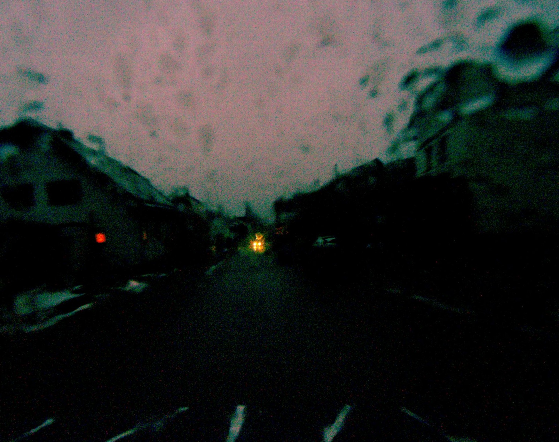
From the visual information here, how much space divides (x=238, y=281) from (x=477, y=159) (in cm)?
1054

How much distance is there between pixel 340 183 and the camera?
2010 inches

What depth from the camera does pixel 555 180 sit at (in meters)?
12.6

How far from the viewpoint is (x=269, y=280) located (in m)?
14.7

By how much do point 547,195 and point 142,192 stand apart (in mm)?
20586

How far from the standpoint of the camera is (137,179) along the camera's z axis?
84.9 feet

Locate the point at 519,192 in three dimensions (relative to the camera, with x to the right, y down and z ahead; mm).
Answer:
(8455, -961, 12758)

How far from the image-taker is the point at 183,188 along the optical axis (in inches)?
1983

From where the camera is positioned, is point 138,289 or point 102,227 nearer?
point 138,289

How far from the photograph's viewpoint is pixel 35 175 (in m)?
16.6

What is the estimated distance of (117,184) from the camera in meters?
17.2

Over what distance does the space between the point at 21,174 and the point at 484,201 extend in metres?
22.5

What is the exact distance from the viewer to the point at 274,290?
455 inches

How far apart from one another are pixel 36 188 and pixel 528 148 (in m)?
23.0

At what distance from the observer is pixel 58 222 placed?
54.9 ft

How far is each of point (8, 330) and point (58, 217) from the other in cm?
1436

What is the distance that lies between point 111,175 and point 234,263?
40.4 ft

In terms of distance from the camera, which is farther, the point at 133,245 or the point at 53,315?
the point at 133,245

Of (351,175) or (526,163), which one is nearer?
(526,163)

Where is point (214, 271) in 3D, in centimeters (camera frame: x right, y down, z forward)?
(-411, 306, 1863)

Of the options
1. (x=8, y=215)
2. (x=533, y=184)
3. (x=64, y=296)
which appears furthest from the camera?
(x=8, y=215)

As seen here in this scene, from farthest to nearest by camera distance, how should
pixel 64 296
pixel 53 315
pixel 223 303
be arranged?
pixel 223 303 → pixel 64 296 → pixel 53 315

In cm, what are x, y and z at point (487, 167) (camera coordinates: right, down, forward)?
(752, -193, 1308)
